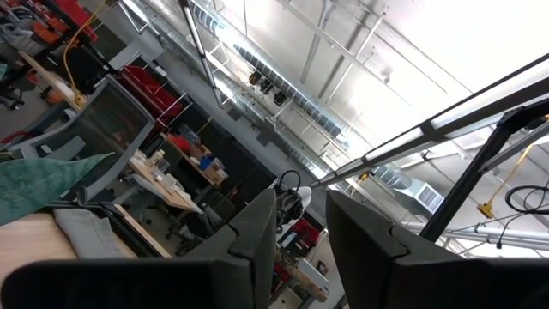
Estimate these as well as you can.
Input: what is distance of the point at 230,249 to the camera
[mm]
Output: The camera is 62 millimeters from the point at 230,249.
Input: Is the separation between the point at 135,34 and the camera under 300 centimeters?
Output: no
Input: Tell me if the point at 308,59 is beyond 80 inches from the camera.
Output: yes
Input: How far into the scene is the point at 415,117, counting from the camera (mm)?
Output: 2835 millimeters or so.
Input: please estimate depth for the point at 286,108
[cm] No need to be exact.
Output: The camera is 471 centimeters from the point at 286,108.
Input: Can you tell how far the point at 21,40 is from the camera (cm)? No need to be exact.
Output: I'd estimate 244 centimeters.
